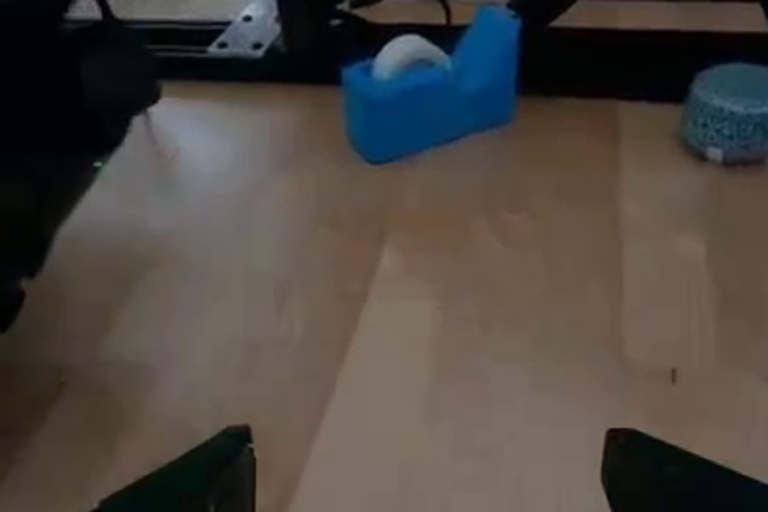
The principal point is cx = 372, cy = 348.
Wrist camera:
**how far is the blue tape dispenser from the camera along each axis (x right, y up, z backward)? give three numbers in mm.**
(36, 162, -406)

**How would the fingertips need to move, in mm along the camera axes x right, y up, z backward, to reach the white roll? Give x, y, z.**
(14, 207, -291)

